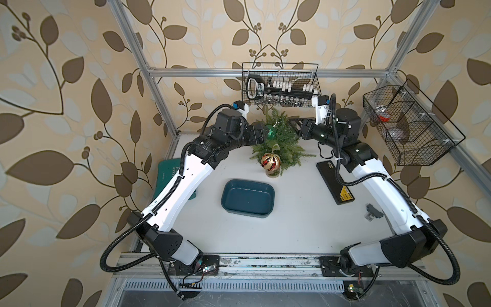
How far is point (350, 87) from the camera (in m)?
1.018
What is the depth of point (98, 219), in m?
0.666
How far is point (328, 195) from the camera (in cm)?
96.7
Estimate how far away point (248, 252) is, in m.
0.791
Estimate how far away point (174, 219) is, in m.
0.436
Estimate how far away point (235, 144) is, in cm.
55.0
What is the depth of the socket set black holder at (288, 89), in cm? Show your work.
True size ≈ 22.8 cm
Endpoints: (263, 89), (314, 89)
Size in the image = 314 - 263 = 51 px
Focal length ≈ 190 px
Distance from the camera = focal length × true size / size in the image = 190 × 22.8 / 51 = 84.9 cm
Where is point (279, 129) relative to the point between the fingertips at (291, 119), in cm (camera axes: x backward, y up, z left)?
-6.7, -2.8, 3.5
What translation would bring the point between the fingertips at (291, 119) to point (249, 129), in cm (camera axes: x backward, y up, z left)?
9.6, -4.8, 15.5
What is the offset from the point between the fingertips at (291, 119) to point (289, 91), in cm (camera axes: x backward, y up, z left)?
-14.6, 15.3, -2.1
